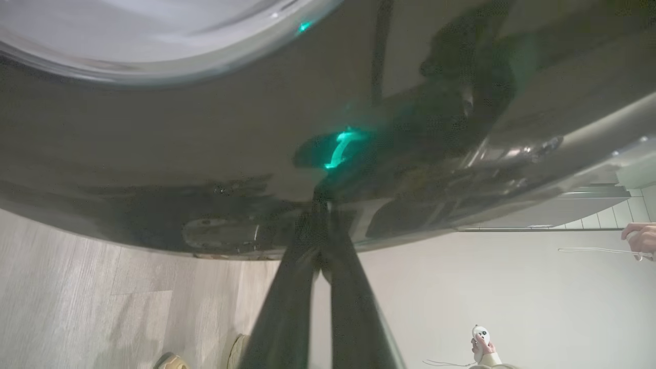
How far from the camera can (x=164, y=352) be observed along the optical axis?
69.5cm

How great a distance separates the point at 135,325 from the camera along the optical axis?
1.997 feet

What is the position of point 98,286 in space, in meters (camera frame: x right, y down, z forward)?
(-0.499, 0.200, 0.524)

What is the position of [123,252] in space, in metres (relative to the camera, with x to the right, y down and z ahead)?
(-0.495, 0.140, 0.593)

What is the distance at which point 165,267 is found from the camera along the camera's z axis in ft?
2.311

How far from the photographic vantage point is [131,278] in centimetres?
61.1

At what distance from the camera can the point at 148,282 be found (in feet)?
2.149

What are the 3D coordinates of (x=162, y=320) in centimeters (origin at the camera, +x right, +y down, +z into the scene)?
(-46.2, 35.1, 68.7)

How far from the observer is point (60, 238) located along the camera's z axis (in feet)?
1.498

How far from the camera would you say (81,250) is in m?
0.496

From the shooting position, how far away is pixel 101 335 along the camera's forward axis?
52.2 cm

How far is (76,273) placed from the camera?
1.581ft
